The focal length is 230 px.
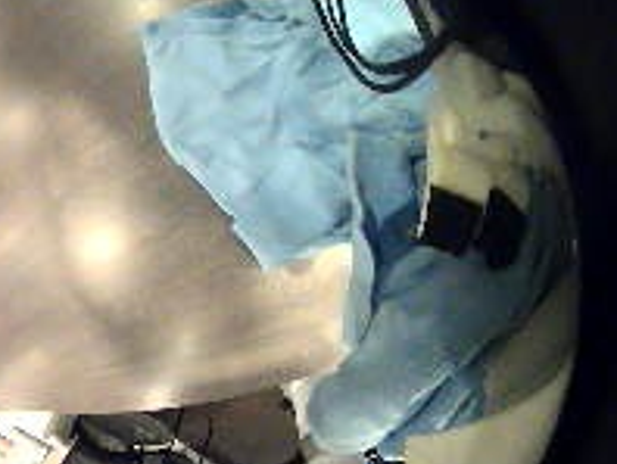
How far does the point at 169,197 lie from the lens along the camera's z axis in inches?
6.09

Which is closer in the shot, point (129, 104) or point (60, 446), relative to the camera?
point (129, 104)

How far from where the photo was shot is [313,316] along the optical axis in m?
0.25

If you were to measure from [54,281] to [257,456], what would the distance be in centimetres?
307.3

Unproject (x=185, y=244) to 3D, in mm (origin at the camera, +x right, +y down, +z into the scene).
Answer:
(-95, 8, 171)

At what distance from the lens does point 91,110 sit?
0.366 feet

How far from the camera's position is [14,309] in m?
0.11

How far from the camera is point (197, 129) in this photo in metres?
0.14

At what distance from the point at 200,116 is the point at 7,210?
0.20 metres

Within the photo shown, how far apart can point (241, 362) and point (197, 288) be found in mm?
117

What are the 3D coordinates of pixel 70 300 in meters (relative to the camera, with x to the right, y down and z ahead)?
(-0.227, 0.063, 0.139)

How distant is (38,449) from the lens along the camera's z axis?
0.42 meters

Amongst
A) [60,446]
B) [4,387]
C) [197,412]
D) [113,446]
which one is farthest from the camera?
[197,412]

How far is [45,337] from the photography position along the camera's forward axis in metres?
0.13

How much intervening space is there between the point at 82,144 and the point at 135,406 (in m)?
0.37

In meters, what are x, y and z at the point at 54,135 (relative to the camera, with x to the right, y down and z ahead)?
(-0.170, -0.091, 0.101)

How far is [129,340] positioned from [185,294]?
0.10 metres

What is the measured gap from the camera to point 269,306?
0.22 m

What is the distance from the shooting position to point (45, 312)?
0.13m

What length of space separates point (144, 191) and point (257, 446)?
9.216ft

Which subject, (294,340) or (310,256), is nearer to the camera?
(310,256)

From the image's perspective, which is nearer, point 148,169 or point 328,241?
point 148,169

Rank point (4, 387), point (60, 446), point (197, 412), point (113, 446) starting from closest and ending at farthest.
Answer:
point (4, 387)
point (60, 446)
point (113, 446)
point (197, 412)
